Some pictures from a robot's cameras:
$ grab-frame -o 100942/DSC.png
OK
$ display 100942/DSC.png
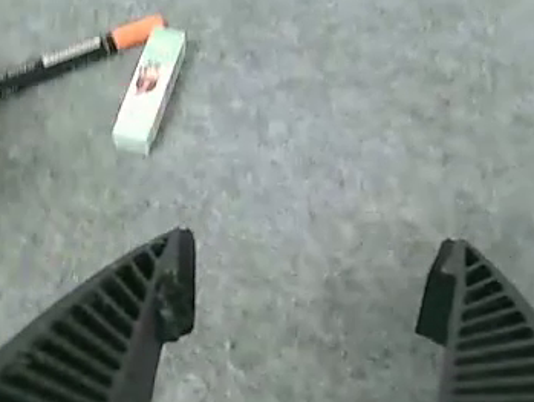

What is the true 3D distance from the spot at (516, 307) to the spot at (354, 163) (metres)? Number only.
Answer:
0.207
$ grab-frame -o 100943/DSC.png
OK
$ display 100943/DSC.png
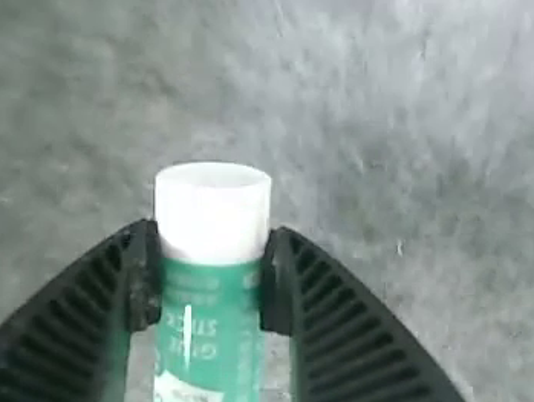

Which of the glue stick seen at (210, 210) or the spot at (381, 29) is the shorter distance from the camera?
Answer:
glue stick seen at (210, 210)
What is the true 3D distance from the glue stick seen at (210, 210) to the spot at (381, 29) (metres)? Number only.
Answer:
0.090
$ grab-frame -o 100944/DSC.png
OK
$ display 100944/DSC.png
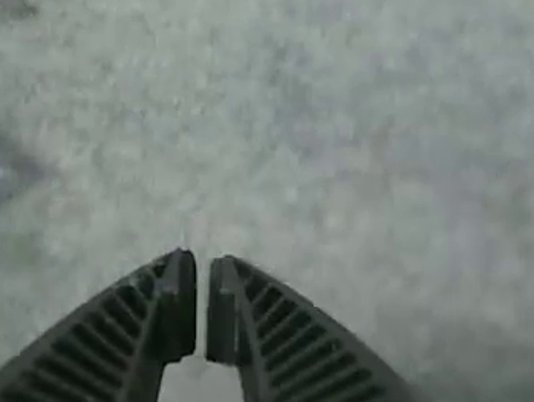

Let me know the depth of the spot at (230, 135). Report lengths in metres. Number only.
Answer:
0.327
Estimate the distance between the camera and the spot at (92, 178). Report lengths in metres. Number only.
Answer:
0.310
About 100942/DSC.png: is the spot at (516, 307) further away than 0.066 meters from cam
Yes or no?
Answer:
yes
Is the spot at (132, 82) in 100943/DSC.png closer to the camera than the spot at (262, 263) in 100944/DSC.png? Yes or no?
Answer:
yes
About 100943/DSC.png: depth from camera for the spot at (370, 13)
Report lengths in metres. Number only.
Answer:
0.183
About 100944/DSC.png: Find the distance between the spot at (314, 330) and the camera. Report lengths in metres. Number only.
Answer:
0.110
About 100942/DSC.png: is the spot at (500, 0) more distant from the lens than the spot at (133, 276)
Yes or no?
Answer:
yes
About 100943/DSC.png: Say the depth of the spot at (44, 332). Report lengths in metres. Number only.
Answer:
0.100
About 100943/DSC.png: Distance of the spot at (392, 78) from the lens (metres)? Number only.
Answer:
0.186
